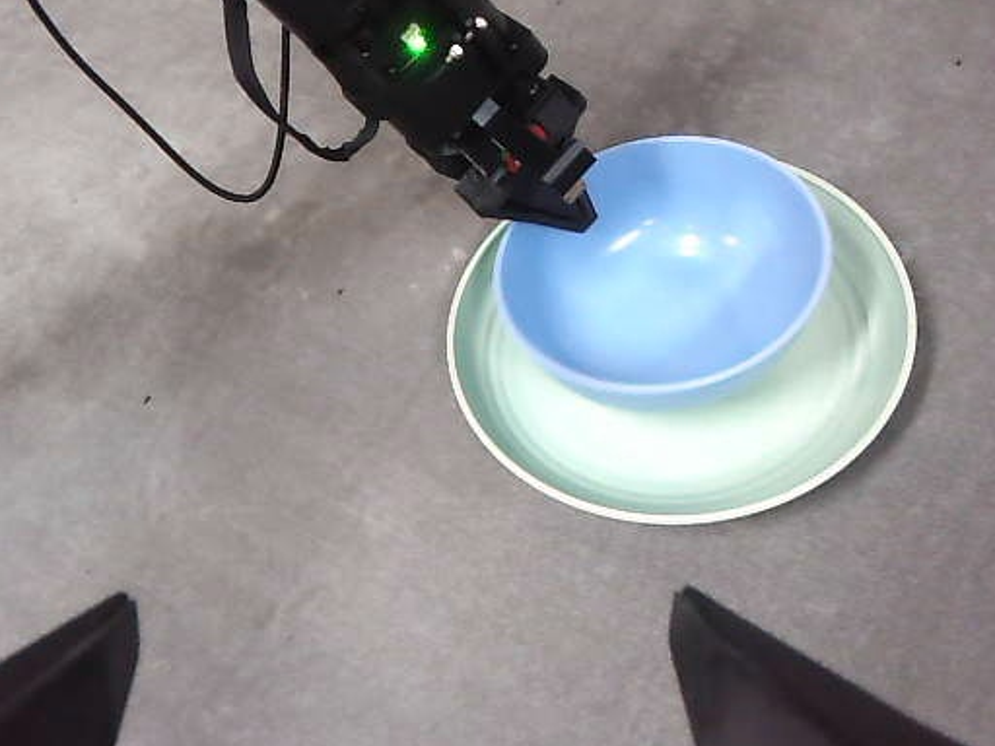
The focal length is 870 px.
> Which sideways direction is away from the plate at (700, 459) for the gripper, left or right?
left
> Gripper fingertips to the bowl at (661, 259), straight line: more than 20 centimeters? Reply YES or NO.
YES
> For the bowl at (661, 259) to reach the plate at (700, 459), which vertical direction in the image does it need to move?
down
